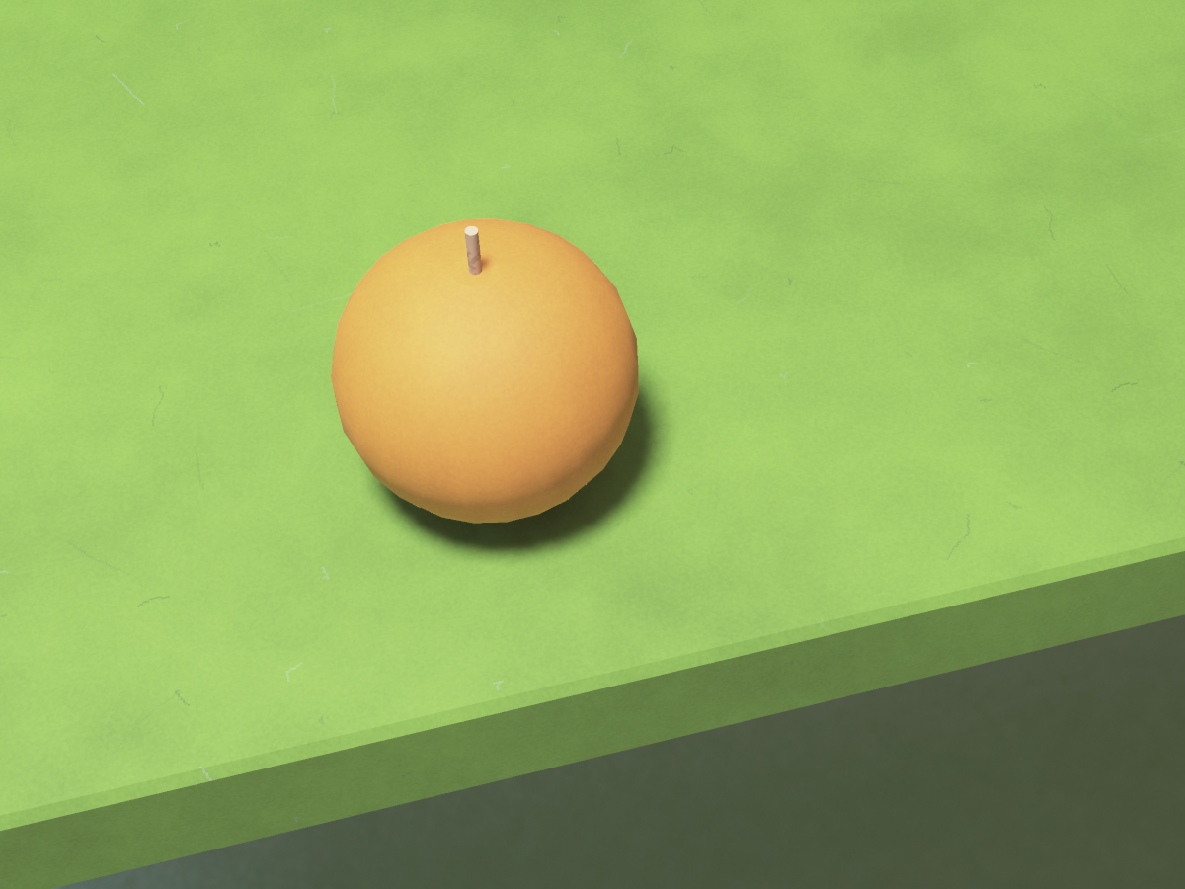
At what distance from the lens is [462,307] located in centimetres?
31.9

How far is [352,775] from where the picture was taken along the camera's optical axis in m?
0.334

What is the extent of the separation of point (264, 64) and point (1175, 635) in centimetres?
79.4

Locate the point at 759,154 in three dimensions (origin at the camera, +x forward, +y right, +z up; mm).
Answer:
(426, 41, 72)

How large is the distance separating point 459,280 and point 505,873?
2.345 ft

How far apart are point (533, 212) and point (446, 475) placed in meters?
0.111

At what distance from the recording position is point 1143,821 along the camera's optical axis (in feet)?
3.256

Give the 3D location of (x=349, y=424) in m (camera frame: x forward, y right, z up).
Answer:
(0.333, -0.047, 0.004)

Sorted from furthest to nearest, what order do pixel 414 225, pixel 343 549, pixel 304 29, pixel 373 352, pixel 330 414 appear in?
pixel 304 29 > pixel 414 225 > pixel 330 414 > pixel 343 549 > pixel 373 352

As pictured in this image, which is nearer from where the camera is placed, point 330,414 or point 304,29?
point 330,414

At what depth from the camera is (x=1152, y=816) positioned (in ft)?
3.262

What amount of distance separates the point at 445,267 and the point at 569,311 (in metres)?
0.025

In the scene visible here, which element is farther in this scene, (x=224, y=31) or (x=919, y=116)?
(x=224, y=31)

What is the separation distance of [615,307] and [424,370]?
0.136 feet

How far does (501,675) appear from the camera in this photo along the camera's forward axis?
1.093 ft

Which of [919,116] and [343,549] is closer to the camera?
[343,549]

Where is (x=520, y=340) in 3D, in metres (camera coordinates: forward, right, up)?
(0.317, -0.013, 0.019)

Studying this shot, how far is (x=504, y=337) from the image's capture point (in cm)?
31.7

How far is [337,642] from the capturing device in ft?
1.112

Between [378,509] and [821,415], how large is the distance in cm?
9.7

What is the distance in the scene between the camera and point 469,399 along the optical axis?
31.6 centimetres

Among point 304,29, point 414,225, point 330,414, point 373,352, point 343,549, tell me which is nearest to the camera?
point 373,352

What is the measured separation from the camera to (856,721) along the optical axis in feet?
3.406
